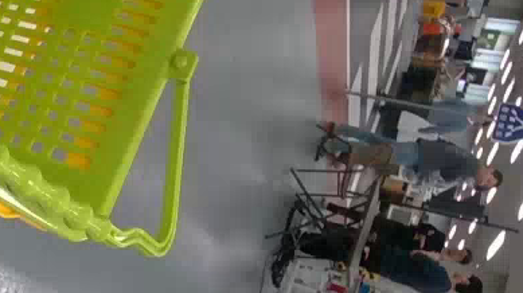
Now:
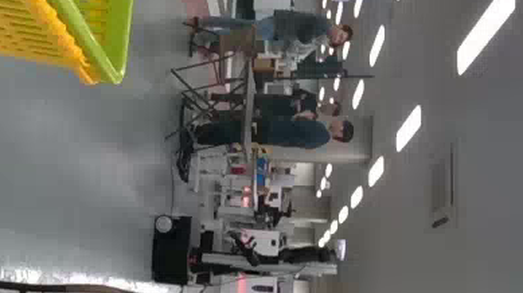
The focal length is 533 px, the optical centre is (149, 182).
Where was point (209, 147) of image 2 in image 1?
[311, 257]
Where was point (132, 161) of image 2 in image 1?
[222, 253]
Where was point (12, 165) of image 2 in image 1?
hidden
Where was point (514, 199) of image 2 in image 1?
out of view
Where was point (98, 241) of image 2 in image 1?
out of view
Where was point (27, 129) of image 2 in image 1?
hidden
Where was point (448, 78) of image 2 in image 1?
out of view
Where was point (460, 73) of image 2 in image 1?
out of view
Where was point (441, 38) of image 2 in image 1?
out of view
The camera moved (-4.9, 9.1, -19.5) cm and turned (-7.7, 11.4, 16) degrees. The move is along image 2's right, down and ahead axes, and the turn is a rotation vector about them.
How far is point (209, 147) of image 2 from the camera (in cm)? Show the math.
Match in image 1: (311, 257)
Lens distortion: small
With the camera's turn undone = (311, 257) rotated by (7.7, -11.4, -16) degrees = (205, 153)
Parallax in y = 153 - 147 = 6 px, too small to triangulate
Depth ≈ 614.0 cm
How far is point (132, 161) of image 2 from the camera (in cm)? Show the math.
Match in image 1: (222, 253)
Lens distortion: small
With the camera's turn undone = (222, 253) rotated by (7.7, -11.4, -16) degrees = (123, 173)
Parallax in y = 173 - 161 = 12 px
Pixels from centre = 173 - 182 = -9 px
Depth = (focal length × move down - pixels from centre × move ahead) / parallax = (533 × 9.1 - (-9) × (-19.5)) / 12 = (4850.3 - 175.5) / 12 = 4674.8 / 12 = 389.6 cm
